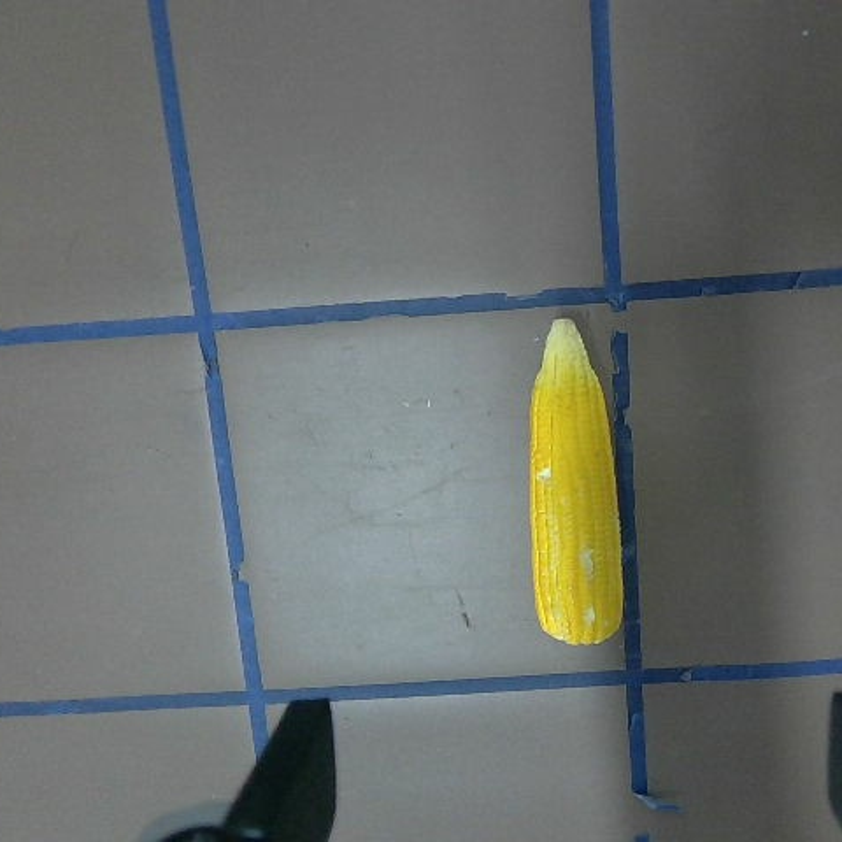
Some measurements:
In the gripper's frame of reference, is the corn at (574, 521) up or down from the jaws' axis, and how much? Down by 2.7 centimetres
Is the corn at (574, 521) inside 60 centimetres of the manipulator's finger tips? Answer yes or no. Yes
